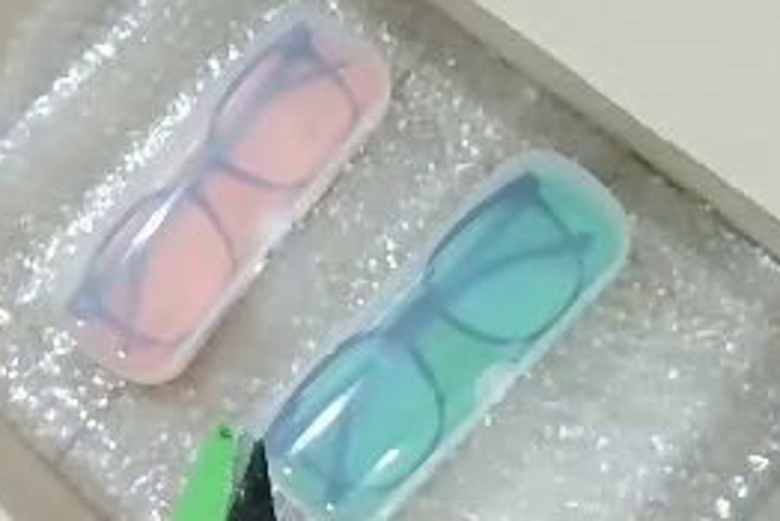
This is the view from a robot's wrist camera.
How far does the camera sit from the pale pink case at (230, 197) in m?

Around 0.432 meters

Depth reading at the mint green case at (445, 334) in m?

Around 0.381 meters

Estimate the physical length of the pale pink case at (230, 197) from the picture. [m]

Around 0.173 meters

